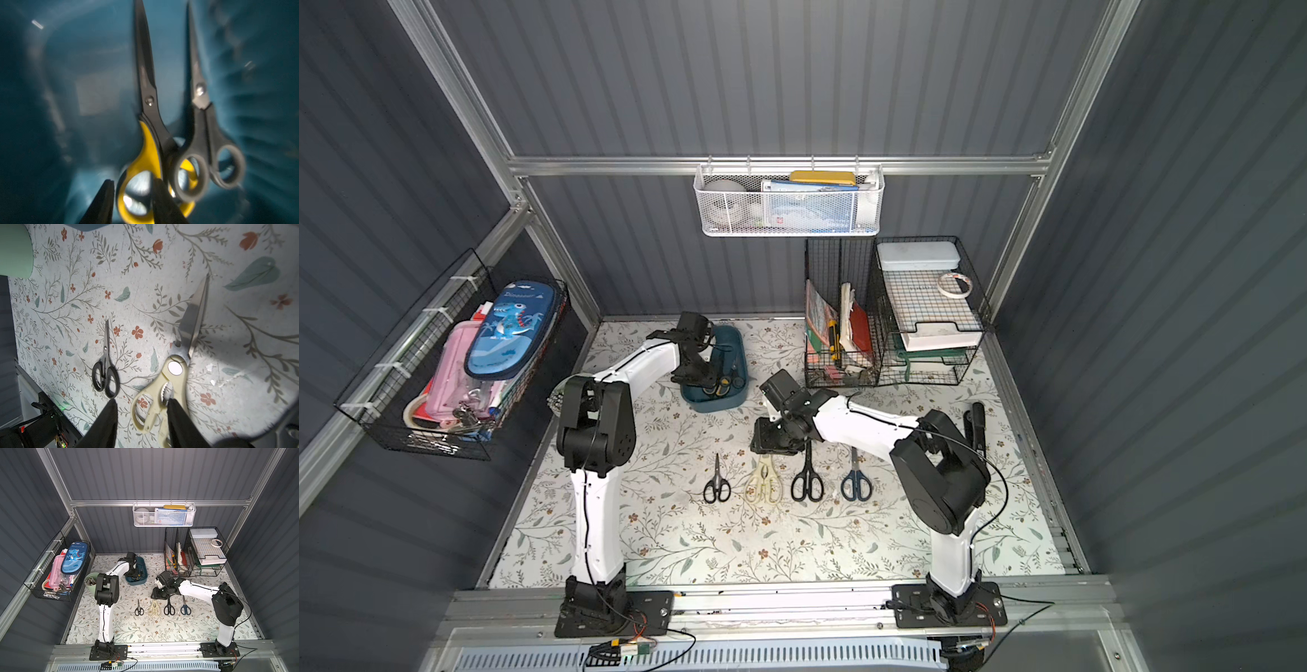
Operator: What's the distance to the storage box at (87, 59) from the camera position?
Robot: 9.9 cm
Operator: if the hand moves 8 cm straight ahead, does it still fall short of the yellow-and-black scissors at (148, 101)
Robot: nope
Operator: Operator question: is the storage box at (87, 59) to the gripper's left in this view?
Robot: yep
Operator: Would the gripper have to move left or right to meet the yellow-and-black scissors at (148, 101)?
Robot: right
